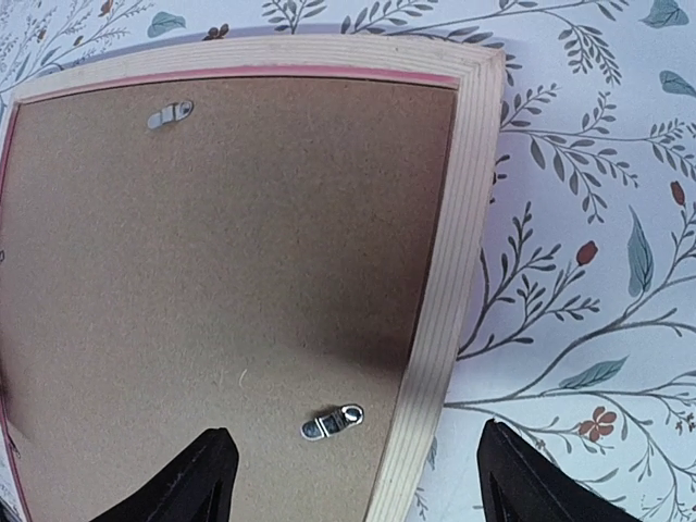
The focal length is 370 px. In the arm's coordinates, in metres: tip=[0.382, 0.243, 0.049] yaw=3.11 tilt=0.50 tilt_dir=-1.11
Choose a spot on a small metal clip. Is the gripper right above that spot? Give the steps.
Small metal clip: at (349, 415)
Where the gripper would land: (377, 406)
Error right in the picture ~ -0.010 m
Error up in the picture ~ -0.004 m
Picture right, in the arm's axes = (cos(yaw), sin(yaw)) = (cos(3.11), sin(3.11)) = (-1.000, 0.032)
Picture up, in the arm's axes = (-sin(yaw), cos(yaw)) = (-0.032, -1.000)
Move = error right * picture right + error up * picture up = -0.010 * (-1.000, 0.032) + (-0.004) * (-0.032, -1.000) = (0.010, 0.004) m
Target = tip + move = (0.382, 0.243) + (0.010, 0.004) = (0.392, 0.247) m
Length of the move = sqrt(0.010**2 + 0.004**2) = 0.011 m
Lined up (within 0.02 m)? 0.011 < 0.02, so yes
